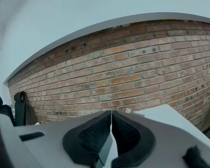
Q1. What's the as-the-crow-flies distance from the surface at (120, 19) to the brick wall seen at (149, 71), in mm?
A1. About 431 mm.

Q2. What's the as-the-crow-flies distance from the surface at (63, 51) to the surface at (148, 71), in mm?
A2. About 778 mm.

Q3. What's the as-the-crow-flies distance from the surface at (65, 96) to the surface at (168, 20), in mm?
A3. About 1187 mm.

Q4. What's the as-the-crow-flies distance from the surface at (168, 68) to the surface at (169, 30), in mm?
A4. About 326 mm.

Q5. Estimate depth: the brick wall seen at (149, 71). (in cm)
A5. About 51.2 cm.

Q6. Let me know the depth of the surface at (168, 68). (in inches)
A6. About 18.6 in.

